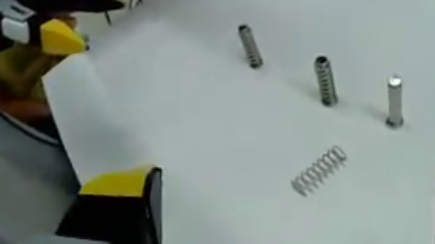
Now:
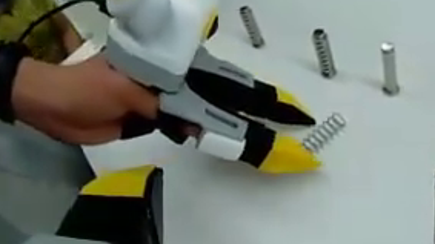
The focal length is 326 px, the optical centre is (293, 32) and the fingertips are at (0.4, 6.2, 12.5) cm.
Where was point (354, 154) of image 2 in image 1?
[353, 189]
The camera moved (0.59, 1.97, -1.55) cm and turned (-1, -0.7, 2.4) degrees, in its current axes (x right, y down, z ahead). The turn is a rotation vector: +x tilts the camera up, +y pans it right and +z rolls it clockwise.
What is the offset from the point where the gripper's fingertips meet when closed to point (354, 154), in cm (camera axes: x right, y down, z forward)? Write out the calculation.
In image 1: (353, 189)
Lens distortion: too large to triangulate
Estimated depth ≈ 26.6 cm
Right of the camera ≈ 5.2 cm
Down from the camera ≈ 10.6 cm
Offset = (right, down, depth) - fingertips = (5.2, 10.6, 26.6) - (0.4, 6.2, 12.5) = (4.8, 4.4, 14.1) cm
Is that point where the fingertips would close? no
